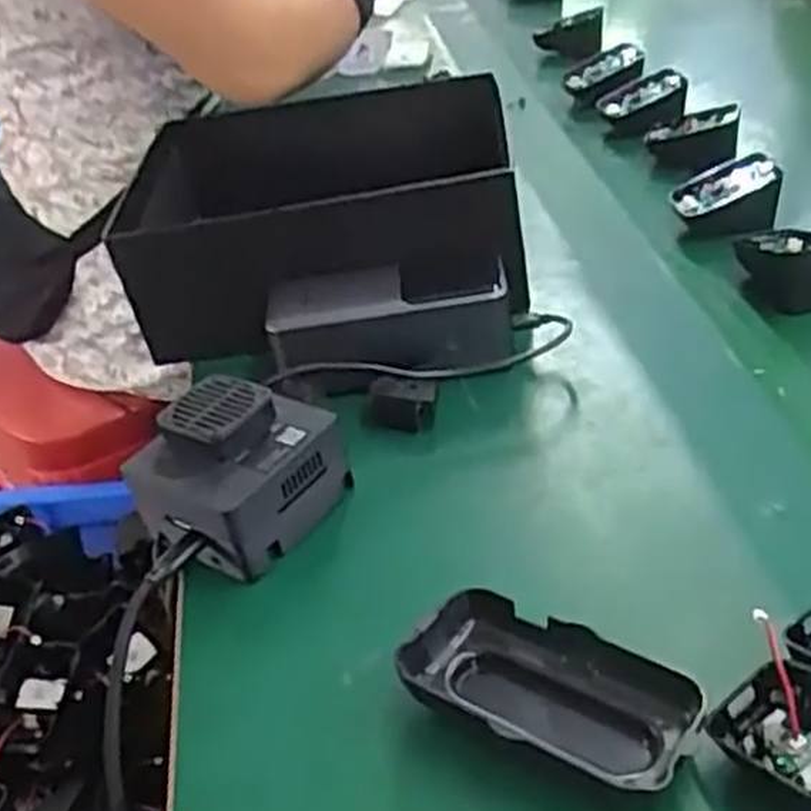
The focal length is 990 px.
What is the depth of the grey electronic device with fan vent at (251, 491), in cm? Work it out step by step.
Edge pixels: (317, 406), (203, 564)
Physical span ≈ 9.1 cm
Span in the image = √((317 − 203)² + (564 − 406)²) = 195 px
Distance from the camera = focal length × physical span ÷ span in the image = 990 × 9.1 ÷ 195 = 46.2 cm
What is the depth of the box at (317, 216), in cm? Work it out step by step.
Edge pixels: (109, 252), (517, 191)
Physical span ≈ 26.5 cm
Span in the image = √((517 − 109)² + (252 − 191)²) = 413 px
Distance from the camera = focal length × physical span ÷ span in the image = 990 × 26.5 ÷ 413 = 63.5 cm
